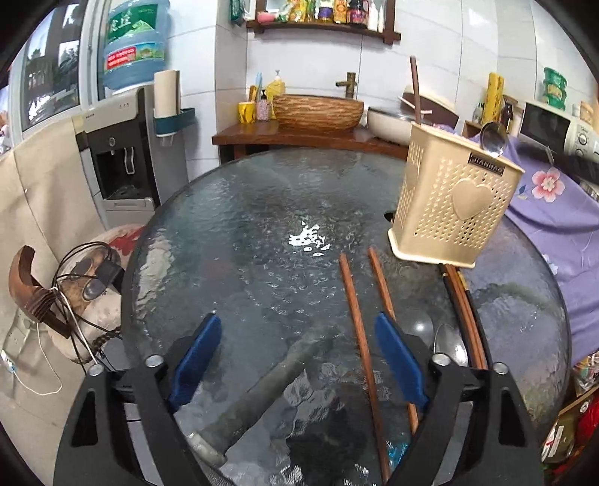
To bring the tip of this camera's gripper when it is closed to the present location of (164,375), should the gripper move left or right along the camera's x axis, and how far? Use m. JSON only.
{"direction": "left", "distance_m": 0.048}

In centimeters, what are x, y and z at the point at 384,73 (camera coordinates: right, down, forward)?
(44.9, -94.3, 88.0)

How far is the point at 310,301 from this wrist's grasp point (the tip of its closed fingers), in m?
0.088

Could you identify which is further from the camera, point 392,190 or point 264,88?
point 264,88

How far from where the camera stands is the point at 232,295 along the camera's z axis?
21.7 cm

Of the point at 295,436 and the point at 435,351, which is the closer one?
the point at 295,436

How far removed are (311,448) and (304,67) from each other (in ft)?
4.426

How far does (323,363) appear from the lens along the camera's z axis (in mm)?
168

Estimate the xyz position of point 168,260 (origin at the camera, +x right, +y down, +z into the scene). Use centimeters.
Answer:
(-16.0, 1.0, 24.8)

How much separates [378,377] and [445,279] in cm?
15.3

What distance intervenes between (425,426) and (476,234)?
270 millimetres

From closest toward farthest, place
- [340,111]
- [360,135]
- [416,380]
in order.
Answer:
[416,380], [340,111], [360,135]

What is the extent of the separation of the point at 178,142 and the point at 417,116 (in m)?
0.917

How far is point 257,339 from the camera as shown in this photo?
0.183 meters

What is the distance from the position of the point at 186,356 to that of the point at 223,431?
101mm

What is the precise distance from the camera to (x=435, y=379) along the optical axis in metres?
0.061

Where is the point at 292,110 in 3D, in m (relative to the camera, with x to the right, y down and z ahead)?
(-0.024, -0.524, 0.734)

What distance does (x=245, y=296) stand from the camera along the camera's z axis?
0.713 ft

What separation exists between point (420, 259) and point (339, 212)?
14.4 centimetres

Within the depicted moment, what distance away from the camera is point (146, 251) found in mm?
256

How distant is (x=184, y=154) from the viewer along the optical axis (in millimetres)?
854

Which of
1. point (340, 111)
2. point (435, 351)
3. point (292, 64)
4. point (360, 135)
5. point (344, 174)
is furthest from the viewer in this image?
point (292, 64)

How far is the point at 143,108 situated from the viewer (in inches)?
19.81

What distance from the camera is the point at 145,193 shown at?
0.703 m

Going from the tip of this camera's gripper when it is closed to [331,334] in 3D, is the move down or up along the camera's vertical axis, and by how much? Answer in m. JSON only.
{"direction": "down", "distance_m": 0.037}

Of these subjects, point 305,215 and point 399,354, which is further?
point 305,215

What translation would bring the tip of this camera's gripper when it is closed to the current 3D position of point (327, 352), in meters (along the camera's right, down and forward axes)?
(0.023, 0.049, 0.046)
